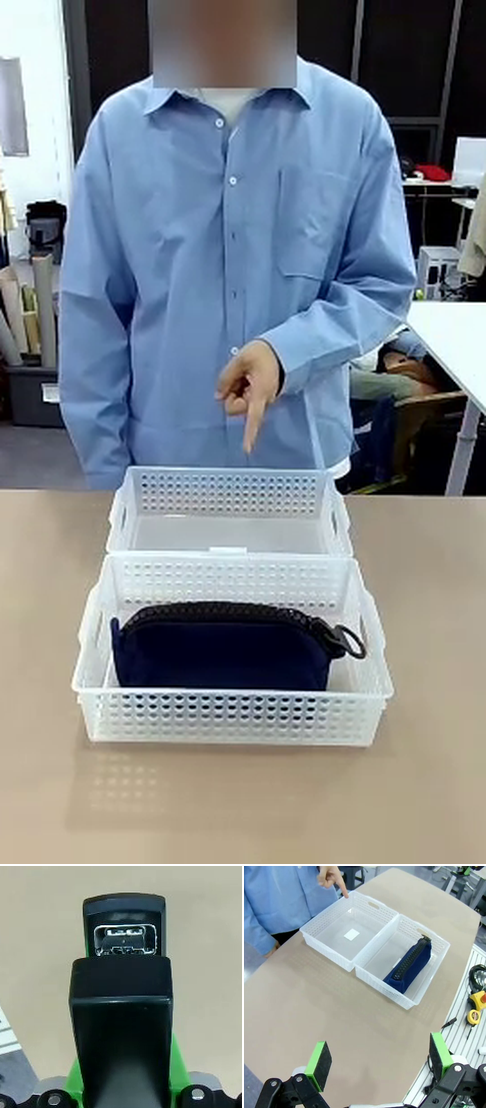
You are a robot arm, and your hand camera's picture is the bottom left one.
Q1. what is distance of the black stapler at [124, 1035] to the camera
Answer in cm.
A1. 9.8 centimetres

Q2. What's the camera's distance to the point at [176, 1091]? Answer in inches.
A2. 4.4 inches

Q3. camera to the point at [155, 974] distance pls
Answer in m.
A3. 0.095 metres

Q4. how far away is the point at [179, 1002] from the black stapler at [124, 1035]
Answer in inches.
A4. 14.3 inches

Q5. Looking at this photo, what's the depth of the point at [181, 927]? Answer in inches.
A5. 16.3 inches

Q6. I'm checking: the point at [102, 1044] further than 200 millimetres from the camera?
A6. nope

